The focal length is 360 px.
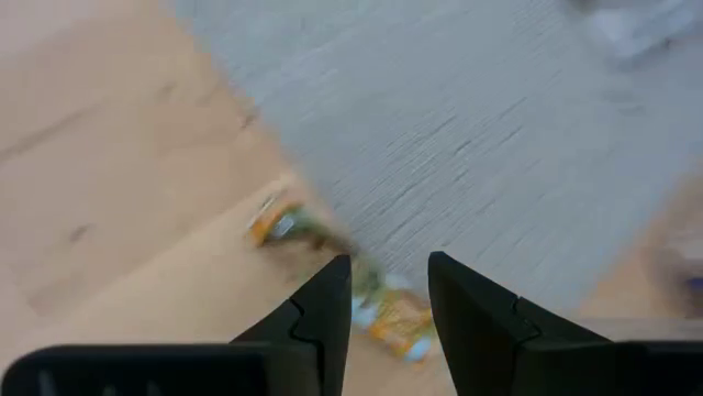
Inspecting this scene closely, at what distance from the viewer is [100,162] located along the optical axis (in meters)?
0.21

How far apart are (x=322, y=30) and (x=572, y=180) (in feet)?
0.77

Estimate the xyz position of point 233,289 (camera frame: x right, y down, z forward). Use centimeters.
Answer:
(-7.1, 5.2, 20.9)

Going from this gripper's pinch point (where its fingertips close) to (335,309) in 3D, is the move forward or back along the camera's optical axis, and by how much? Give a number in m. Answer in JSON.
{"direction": "back", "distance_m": 0.036}

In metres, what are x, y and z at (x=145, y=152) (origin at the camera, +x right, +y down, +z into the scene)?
(-0.126, -0.030, 0.213)

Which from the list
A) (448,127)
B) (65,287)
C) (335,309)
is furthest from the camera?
(448,127)

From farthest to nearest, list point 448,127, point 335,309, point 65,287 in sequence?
point 448,127 → point 65,287 → point 335,309

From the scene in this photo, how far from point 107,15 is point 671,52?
1.661 feet

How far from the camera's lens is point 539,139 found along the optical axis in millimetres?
294

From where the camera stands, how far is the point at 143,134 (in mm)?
215

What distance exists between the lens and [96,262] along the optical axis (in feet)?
0.64

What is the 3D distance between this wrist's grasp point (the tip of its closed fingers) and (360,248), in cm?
12.5

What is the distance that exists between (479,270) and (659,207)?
19.5cm

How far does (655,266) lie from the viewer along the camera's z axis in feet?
0.96

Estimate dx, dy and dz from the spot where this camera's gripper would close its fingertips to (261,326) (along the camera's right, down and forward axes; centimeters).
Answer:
(-2.7, 0.4, -4.5)

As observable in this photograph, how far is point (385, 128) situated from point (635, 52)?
0.943ft

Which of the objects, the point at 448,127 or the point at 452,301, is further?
the point at 448,127

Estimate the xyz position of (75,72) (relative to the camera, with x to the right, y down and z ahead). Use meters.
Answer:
(-0.169, -0.078, 0.213)

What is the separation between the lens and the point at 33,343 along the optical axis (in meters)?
0.18

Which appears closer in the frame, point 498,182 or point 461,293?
point 461,293

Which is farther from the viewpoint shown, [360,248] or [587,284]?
[587,284]

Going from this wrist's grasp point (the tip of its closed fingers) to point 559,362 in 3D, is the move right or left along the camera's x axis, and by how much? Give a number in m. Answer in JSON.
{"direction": "right", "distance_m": 0.018}

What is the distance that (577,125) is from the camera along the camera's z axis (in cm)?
30.7

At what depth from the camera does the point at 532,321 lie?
0.06 metres

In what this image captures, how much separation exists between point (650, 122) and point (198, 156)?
0.40 metres

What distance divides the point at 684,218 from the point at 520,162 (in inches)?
6.76

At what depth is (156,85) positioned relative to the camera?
0.734 ft
